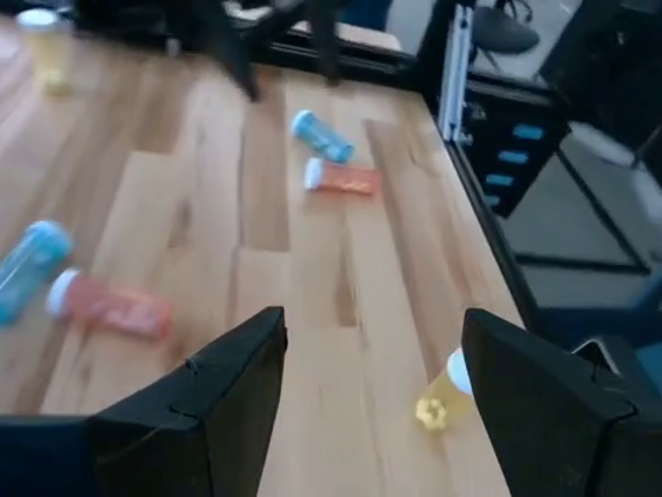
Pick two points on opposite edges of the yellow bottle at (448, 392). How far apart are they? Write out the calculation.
Real size ≈ 2.6 cm
Edge pixels: (433, 381), (471, 409)
Size in the image = √((471 - 433)² + (409 - 381)²) = 47 px
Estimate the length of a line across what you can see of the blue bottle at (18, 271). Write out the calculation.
Real size ≈ 2.5 cm
Edge pixels: (4, 259), (38, 288)
Size in the image = √((38 - 4)² + (288 - 259)²) = 45 px
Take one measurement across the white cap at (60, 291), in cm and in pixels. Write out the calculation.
Real size ≈ 2.7 cm
Edge pixels: (52, 314), (69, 268)
Size in the image = √((69 - 52)² + (314 - 268)²) = 49 px
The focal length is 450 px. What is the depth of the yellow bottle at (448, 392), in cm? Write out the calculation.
Depth = focal length × real size / size in the image = 450 × 2.6 / 47 = 24.9 cm
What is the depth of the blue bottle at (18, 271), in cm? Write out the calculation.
Depth = focal length × real size / size in the image = 450 × 2.5 / 45 = 25.0 cm
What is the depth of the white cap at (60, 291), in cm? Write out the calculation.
Depth = focal length × real size / size in the image = 450 × 2.7 / 49 = 24.8 cm
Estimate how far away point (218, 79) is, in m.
0.488
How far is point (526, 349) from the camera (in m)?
0.082
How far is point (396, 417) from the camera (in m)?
0.270
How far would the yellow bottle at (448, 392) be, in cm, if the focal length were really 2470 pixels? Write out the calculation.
Depth = focal length × real size / size in the image = 2470 × 2.6 / 47 = 136.6 cm
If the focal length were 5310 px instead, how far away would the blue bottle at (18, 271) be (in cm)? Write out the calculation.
Depth = focal length × real size / size in the image = 5310 × 2.5 / 45 = 295.0 cm
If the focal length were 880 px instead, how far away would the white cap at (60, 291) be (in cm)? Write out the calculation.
Depth = focal length × real size / size in the image = 880 × 2.7 / 49 = 48.5 cm
